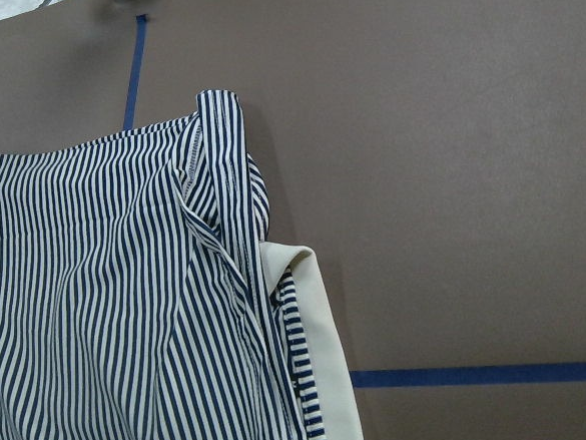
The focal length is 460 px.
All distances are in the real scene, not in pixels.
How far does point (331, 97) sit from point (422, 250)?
0.463 ft

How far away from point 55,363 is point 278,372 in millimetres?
182

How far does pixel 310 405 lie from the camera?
0.278 meters

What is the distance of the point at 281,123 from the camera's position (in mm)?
367

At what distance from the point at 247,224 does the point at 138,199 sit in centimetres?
10.1

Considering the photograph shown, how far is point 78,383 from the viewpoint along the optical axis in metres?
0.340

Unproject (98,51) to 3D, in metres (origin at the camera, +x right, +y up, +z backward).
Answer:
(-0.194, 0.168, -0.463)

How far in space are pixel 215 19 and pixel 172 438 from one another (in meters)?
0.350

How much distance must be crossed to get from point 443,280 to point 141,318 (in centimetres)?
21.4

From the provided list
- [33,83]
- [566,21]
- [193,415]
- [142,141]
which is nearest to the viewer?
[193,415]

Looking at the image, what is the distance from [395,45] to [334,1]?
2.98 inches

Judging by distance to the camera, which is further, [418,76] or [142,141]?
[142,141]

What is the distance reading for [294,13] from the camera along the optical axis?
402 millimetres

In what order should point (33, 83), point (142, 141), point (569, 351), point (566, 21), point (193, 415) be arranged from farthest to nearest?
point (33, 83) → point (142, 141) → point (566, 21) → point (193, 415) → point (569, 351)

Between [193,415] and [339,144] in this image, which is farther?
[339,144]

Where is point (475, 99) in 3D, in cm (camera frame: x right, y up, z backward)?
(12.8, 8.5, -32.3)

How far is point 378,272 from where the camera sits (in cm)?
30.2

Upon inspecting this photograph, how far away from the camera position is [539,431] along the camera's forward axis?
0.246 metres

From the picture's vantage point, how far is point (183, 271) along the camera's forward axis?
0.345 m

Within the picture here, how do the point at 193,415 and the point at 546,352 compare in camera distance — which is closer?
the point at 546,352

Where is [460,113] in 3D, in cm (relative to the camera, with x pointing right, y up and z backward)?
(11.8, 7.5, -32.2)

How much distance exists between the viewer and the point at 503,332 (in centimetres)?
26.8

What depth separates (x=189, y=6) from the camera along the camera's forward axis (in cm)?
44.5
